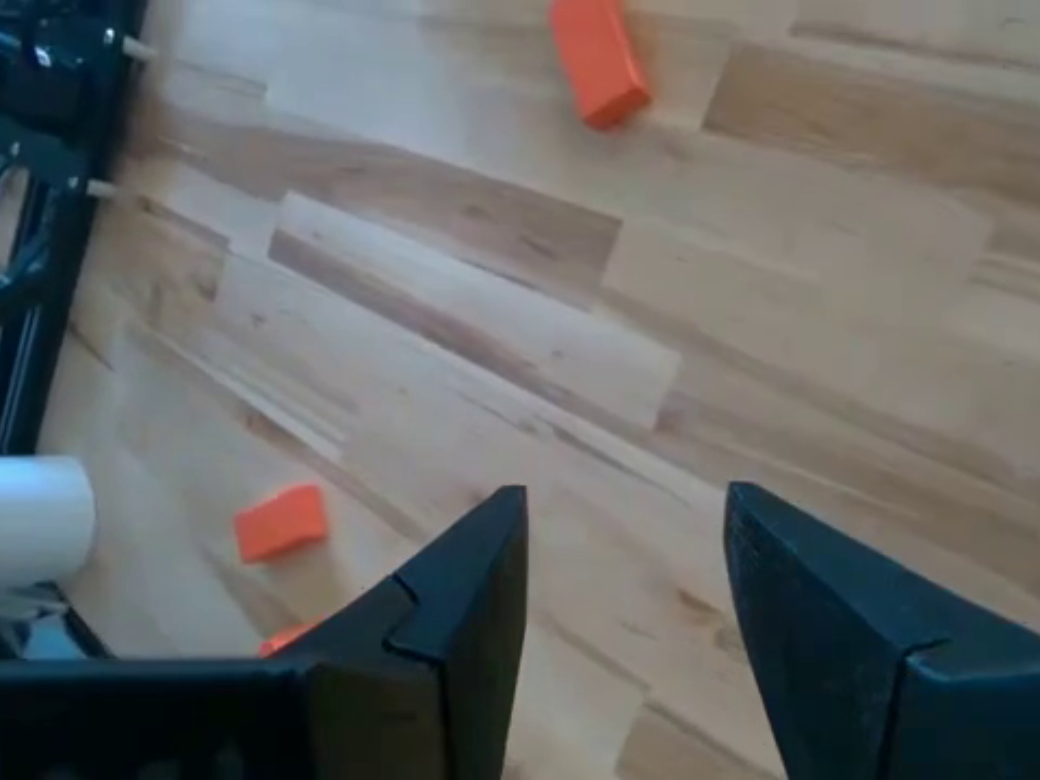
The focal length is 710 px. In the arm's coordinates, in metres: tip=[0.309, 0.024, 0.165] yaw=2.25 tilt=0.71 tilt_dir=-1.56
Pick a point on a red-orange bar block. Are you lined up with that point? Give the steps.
Red-orange bar block: at (601, 66)
Spot straight below the gripper: (864, 469)
Gap right in the image: about -0.099 m
Gap up in the image: about 0.171 m
Image right, in the arm's axes = (cos(yaw), sin(yaw)) = (cos(2.25), sin(2.25)) = (-0.628, 0.778)
Image up, in the arm's axes = (-sin(yaw), cos(yaw)) = (-0.778, -0.628)
Move = gap right * image right + gap up * image up = -0.099 * (-0.628, 0.778) + 0.171 * (-0.778, -0.628) = (-0.071, -0.184) m
New position = tip + move = (0.309, 0.024) + (-0.071, -0.184) = (0.238, -0.160) m
Distance to move = sqrt((-0.071)^2 + (-0.184)^2) = 0.197 m
Lined up (within 0.02 m)? 0.197 >= 0.02, so no
